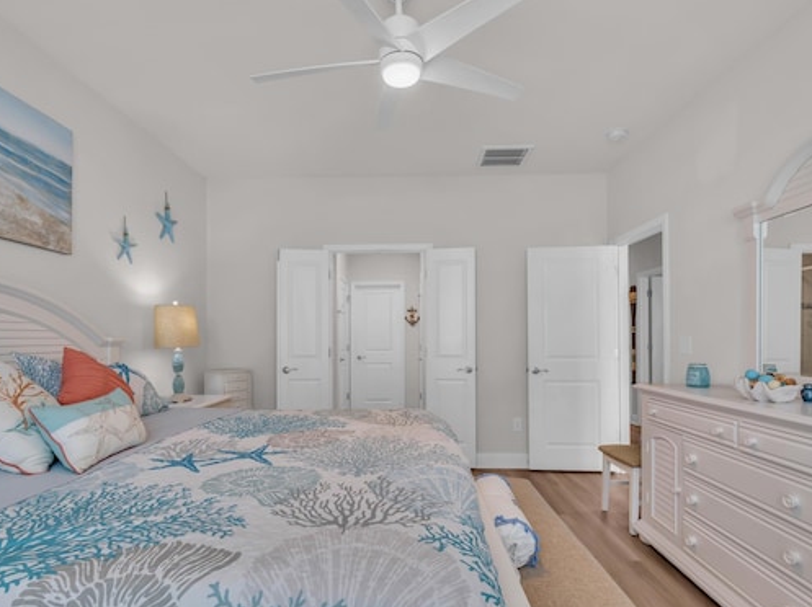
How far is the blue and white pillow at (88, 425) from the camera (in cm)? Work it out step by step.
Edge pixels: (47, 445), (134, 402)
Physical size ≈ 31.4 cm
Size in pixels = √((134 - 47)² + (445 - 402)²) = 97 px
Focal length ≈ 430 px
Depth = focal length · physical size / size in pixels = 430 · 31.4 / 97 = 139.2 cm
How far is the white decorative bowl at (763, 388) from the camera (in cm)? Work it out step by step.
Edge pixels: (734, 387), (800, 394)
Physical size ≈ 27.7 cm
Size in pixels = √((800 - 734)² + (394 - 387)²) = 66 px
Depth = focal length · physical size / size in pixels = 430 · 27.7 / 66 = 180.5 cm
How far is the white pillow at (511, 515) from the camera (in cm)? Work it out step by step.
Edge pixels: (487, 473), (534, 567)
Physical size ≈ 33.0 cm
Size in pixels = √((534 - 487)² + (567 - 473)²) = 105 px
Depth = focal length · physical size / size in pixels = 430 · 33.0 / 105 = 135.1 cm
